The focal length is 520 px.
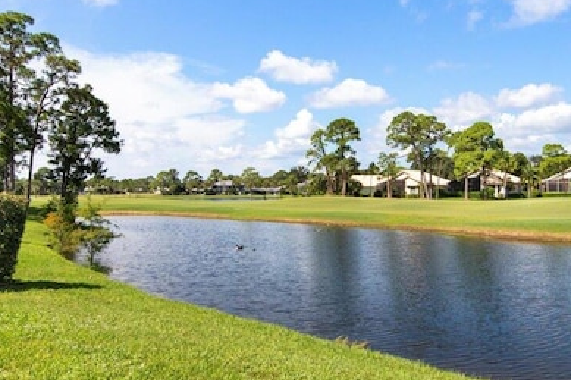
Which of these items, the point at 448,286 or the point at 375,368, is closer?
the point at 375,368

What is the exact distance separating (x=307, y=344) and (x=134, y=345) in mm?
3847

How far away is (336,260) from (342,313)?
1185 centimetres

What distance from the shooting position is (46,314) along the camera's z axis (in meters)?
8.44

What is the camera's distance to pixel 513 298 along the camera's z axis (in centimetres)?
1804

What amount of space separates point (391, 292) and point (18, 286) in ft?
41.3

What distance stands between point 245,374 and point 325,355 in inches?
99.2

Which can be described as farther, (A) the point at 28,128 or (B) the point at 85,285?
(A) the point at 28,128

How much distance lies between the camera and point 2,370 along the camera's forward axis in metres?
6.03

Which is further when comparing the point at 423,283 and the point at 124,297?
the point at 423,283

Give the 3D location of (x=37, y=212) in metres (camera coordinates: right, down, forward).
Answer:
(-23.39, 2.08, 50.90)

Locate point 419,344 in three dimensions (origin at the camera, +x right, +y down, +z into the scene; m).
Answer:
(3.41, 3.92, 13.21)

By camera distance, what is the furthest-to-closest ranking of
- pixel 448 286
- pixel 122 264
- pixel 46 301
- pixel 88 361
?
pixel 122 264 → pixel 448 286 → pixel 46 301 → pixel 88 361

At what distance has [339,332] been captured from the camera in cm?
1439

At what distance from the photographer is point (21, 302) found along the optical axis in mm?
9358

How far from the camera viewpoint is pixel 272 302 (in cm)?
1814

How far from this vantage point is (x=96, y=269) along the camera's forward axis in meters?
24.6

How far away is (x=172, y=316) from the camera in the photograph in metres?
11.1

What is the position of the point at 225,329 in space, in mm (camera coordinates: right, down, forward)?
(-1154, 2712, 10302)

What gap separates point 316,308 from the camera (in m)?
17.2

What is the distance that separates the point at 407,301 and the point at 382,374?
34.7 ft

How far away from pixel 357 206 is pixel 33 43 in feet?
134

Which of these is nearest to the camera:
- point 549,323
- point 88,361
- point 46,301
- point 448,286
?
point 88,361
